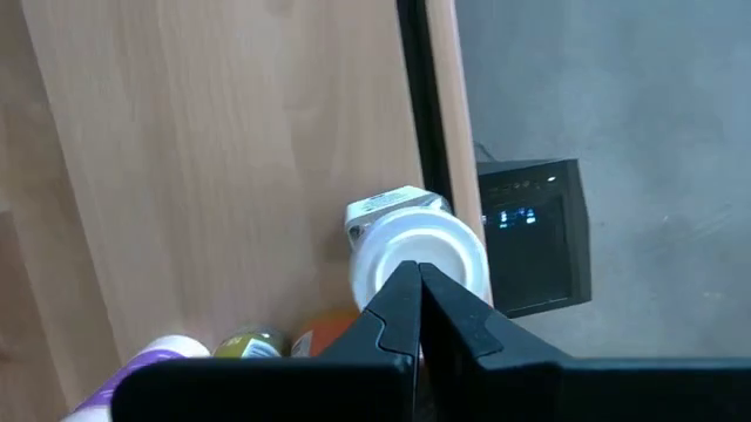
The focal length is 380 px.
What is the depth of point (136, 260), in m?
0.216
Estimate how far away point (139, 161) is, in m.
0.210
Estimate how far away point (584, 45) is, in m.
1.062
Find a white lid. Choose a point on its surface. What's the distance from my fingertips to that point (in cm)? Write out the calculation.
Where the fingertips would meet: pixel (419, 277), depth ≈ 10.9 cm
White lid: pixel (418, 233), depth ≈ 11.7 cm
Ahead = object depth − fingertip depth = 11.7 − 10.9 = 0.8 cm
Right of the fingertips ≈ 0.0 cm
Down from the fingertips ≈ -1.2 cm
Total distance = √(ahead² + right² + down²) = √(0.8² + 0.0² + (-1.2)²) = 1.4 cm
